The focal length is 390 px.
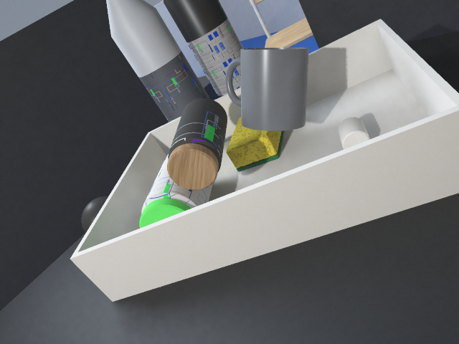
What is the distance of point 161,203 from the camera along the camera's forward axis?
421 millimetres

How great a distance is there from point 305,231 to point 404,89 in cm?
26.0

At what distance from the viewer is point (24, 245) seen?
0.905 metres

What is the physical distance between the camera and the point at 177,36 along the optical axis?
3.495 m

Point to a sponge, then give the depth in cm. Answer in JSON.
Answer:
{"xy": [253, 147], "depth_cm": 51.2}

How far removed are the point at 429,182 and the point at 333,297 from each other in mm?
123

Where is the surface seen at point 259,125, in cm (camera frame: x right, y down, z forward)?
(3.7, -5.6, 46.8)

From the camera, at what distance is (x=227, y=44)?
0.694 meters

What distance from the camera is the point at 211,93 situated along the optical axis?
7.786 feet

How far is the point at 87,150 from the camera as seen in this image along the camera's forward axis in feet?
3.240

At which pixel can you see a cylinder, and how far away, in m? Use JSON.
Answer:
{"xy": [352, 132], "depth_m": 0.417}

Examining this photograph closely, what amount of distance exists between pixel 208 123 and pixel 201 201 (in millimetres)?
91

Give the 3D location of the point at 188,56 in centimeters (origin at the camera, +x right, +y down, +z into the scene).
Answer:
(-38.2, -107.2, 357.6)

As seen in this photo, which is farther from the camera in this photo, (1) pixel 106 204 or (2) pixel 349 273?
(1) pixel 106 204

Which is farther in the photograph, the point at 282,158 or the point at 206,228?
the point at 282,158

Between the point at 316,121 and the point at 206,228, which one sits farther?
the point at 316,121

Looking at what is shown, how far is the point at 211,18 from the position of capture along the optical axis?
67.1 cm

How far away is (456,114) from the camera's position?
0.935 ft

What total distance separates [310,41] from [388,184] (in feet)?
12.260
